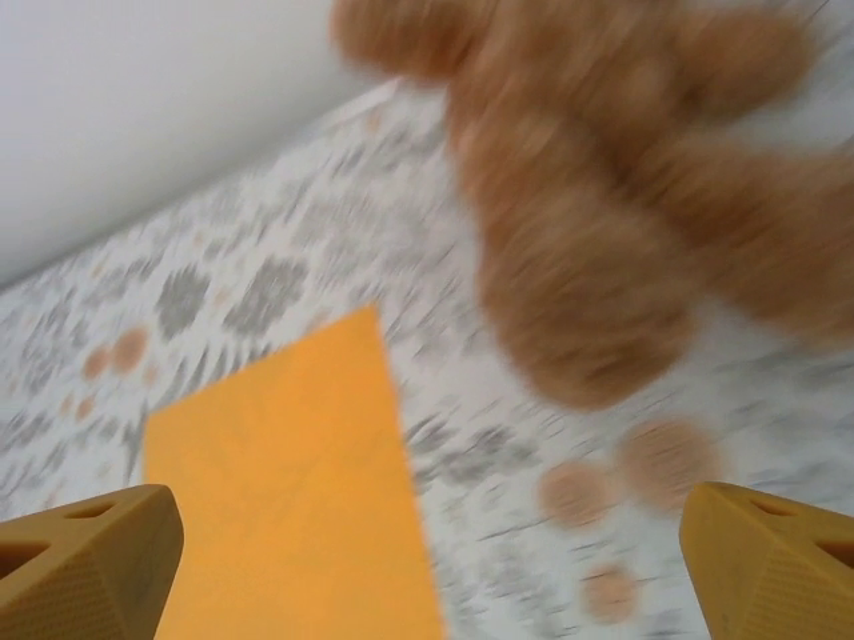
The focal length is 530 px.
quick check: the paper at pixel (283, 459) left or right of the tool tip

Left.

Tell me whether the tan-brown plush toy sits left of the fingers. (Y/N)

N.

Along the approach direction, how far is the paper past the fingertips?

0.165 metres.

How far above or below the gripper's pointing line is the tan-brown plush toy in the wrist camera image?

Up 0.031 metres.

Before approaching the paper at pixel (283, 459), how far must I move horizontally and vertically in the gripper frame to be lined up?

Left 0.084 metres and down 0.133 metres.

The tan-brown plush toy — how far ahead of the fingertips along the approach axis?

0.088 metres.

